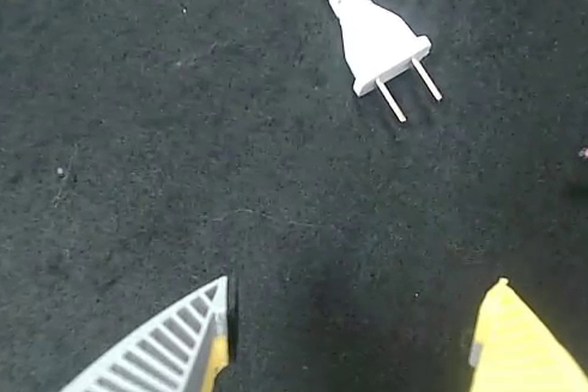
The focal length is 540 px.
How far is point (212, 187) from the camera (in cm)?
16.7
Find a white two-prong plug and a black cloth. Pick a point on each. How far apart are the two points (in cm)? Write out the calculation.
White two-prong plug: pixel (382, 48), depth ≈ 16.4 cm
Black cloth: pixel (132, 124), depth ≈ 16.9 cm
Difference across the image ≈ 7.9 cm
Depth difference = 16.9 - 16.4 = 0.5 cm
Total distance = √(difference across the image² + depth difference²) = √(7.9² + 0.5²) = 7.9 cm
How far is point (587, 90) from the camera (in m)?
0.17
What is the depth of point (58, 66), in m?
0.17
